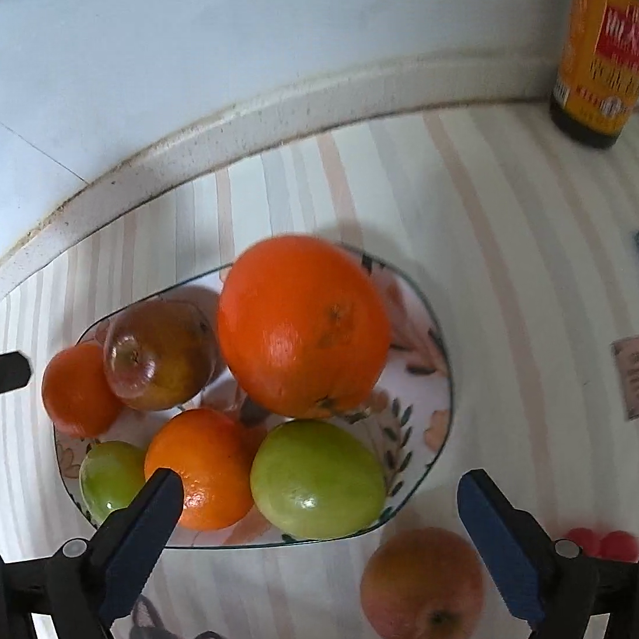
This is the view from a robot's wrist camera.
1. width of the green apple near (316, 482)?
2.2 inches
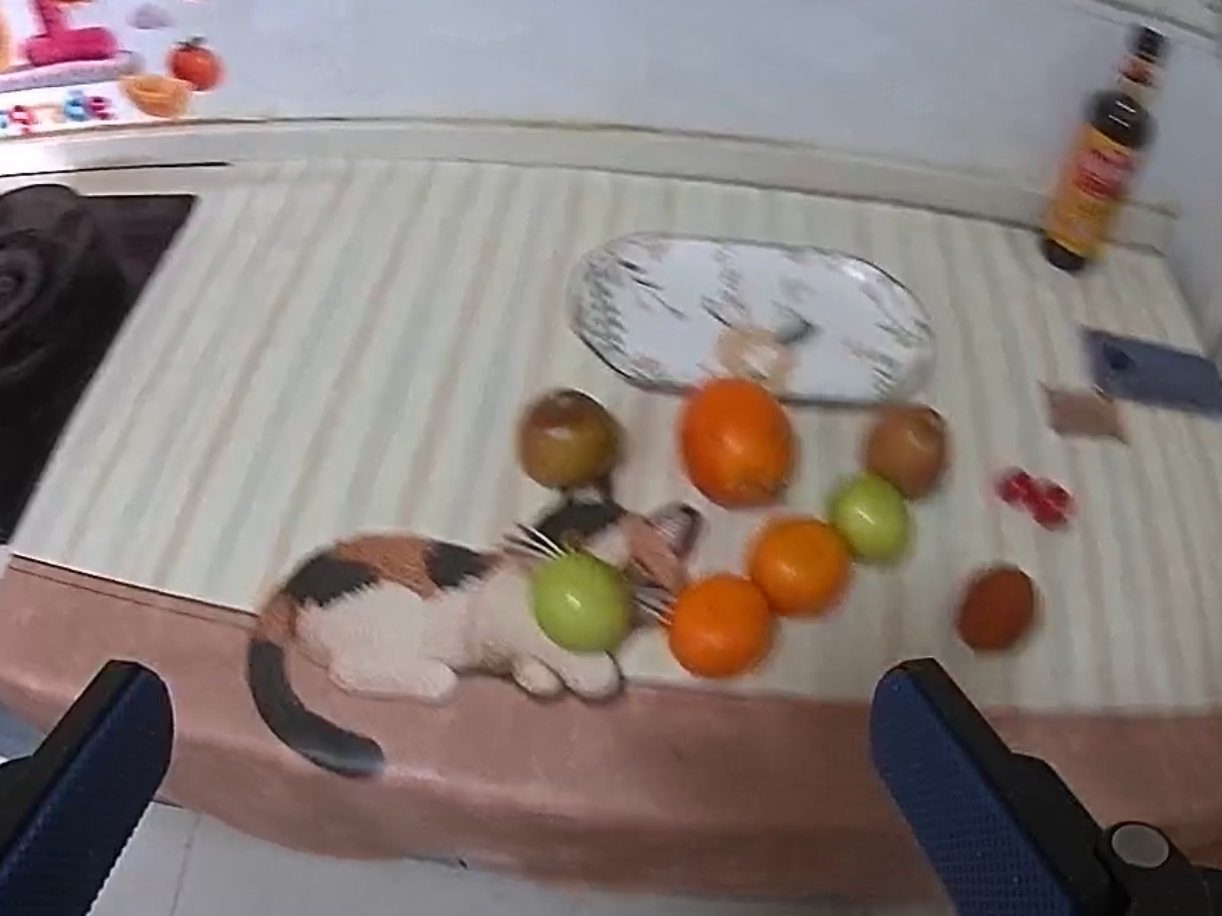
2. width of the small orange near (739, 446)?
2.9 inches
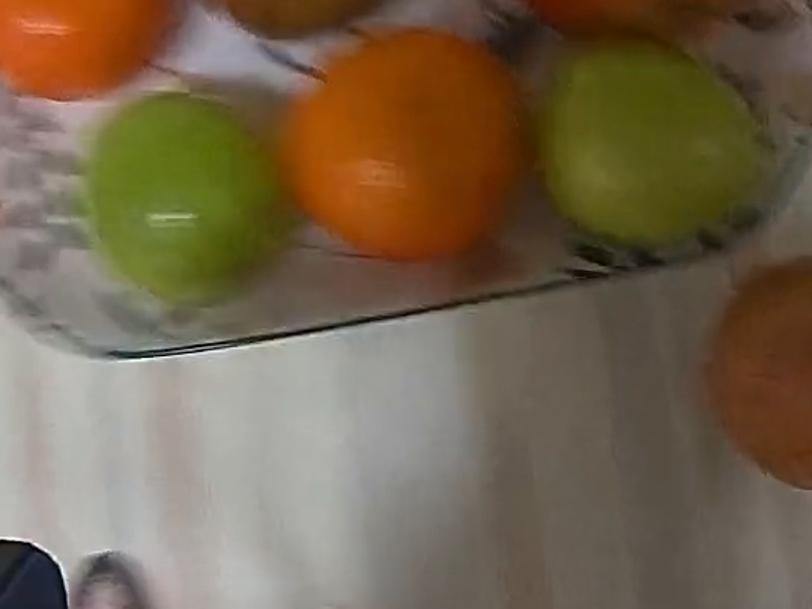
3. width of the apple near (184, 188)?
2.0 inches
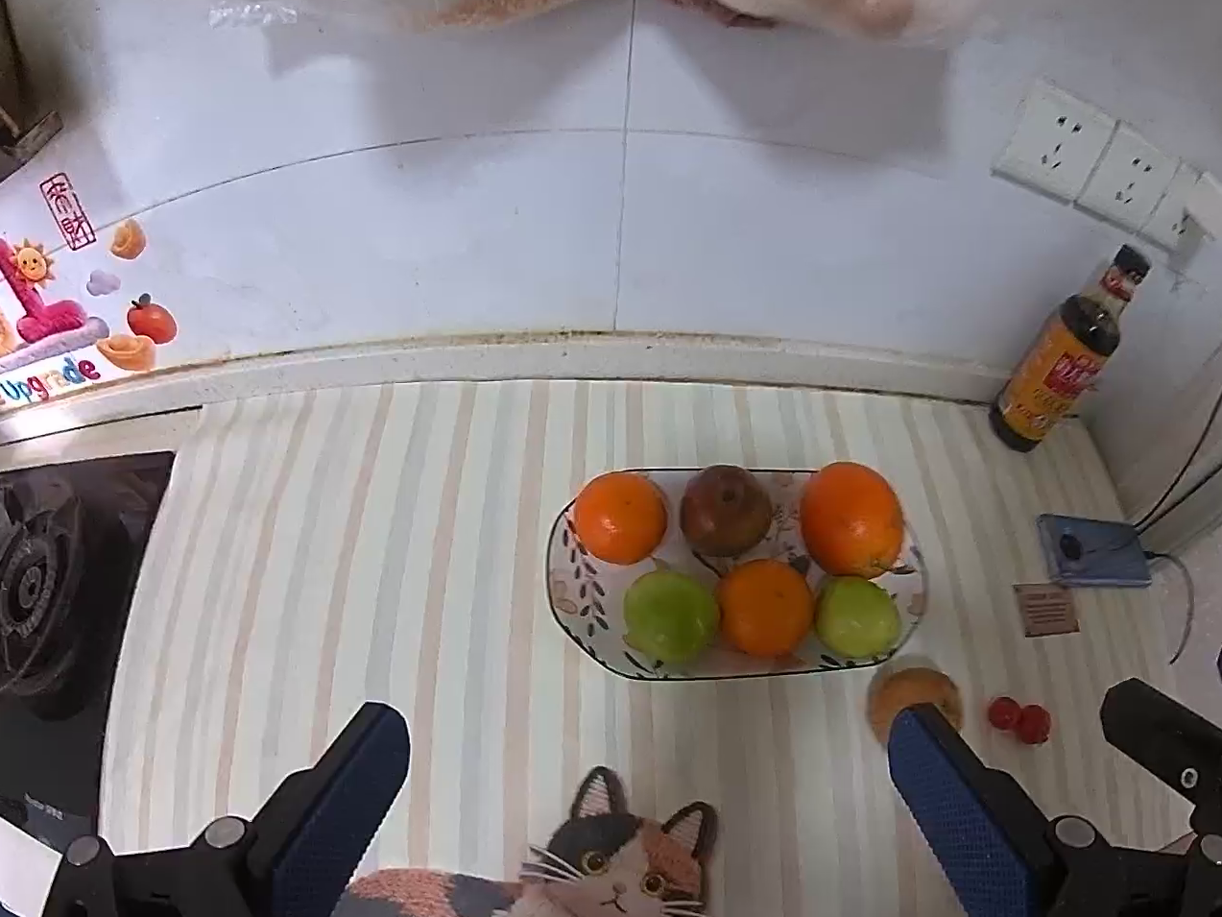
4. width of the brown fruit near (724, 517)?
2.4 inches
